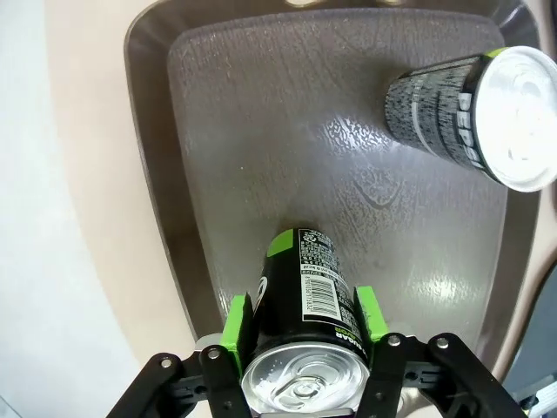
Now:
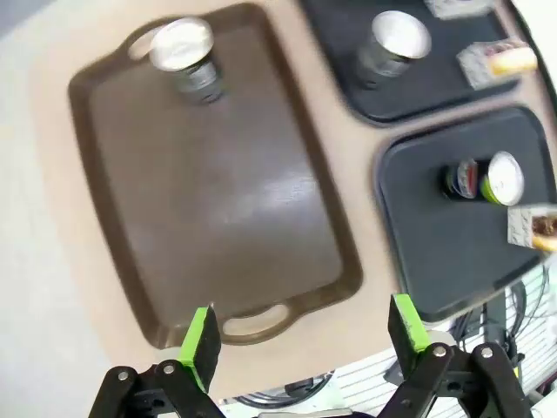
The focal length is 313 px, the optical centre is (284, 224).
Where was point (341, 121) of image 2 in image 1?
[541, 214]
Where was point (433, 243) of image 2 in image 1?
[544, 343]
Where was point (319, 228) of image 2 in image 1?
[469, 331]
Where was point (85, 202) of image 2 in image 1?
[151, 249]
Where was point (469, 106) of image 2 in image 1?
out of view
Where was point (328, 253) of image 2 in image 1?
hidden
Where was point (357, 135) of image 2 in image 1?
[546, 234]
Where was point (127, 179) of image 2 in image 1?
[234, 236]
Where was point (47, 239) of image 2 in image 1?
[82, 279]
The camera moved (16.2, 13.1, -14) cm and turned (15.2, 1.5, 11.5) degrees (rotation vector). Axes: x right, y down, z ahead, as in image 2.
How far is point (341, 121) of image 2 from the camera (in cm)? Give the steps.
Same point in image 1: (541, 214)
Lens distortion: too large to triangulate
Depth ≈ 36.9 cm
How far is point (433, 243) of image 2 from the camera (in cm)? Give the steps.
Same point in image 1: (544, 343)
Lens distortion: too large to triangulate
Depth ≈ 39.4 cm
